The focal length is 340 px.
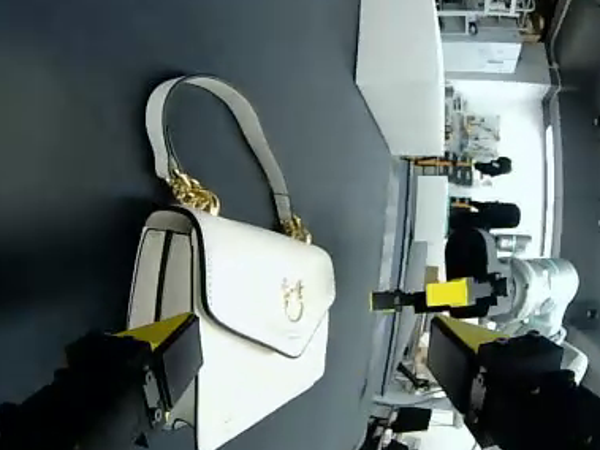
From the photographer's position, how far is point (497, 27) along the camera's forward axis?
319.9cm

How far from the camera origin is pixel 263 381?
0.699 ft

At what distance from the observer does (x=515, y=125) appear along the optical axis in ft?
14.971

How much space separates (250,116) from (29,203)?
183mm

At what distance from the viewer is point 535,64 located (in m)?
3.821

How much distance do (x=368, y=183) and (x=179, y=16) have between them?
517mm

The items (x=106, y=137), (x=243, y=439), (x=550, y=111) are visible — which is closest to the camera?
(x=106, y=137)

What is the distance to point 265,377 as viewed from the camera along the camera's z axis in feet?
0.704

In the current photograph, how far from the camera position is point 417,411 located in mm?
1923

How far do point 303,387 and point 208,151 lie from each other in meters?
0.218

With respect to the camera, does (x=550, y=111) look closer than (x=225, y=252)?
No

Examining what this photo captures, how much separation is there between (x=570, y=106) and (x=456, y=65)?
215.8cm

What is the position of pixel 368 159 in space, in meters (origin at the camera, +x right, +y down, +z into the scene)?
(0.133, -0.128, 0.638)

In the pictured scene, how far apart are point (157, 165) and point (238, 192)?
89 millimetres

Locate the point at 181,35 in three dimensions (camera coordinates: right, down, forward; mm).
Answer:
(-81, -125, 189)

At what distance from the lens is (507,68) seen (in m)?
3.652

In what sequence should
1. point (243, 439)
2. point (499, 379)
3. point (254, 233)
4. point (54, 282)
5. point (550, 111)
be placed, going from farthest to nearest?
1. point (550, 111)
2. point (243, 439)
3. point (254, 233)
4. point (54, 282)
5. point (499, 379)

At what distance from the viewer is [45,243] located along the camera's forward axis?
4.93 inches

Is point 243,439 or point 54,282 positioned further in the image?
point 243,439

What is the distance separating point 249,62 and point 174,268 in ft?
0.616

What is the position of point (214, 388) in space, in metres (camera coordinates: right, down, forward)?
(-0.047, 0.089, 0.162)

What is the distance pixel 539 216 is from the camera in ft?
14.324

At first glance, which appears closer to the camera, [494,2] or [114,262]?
[114,262]
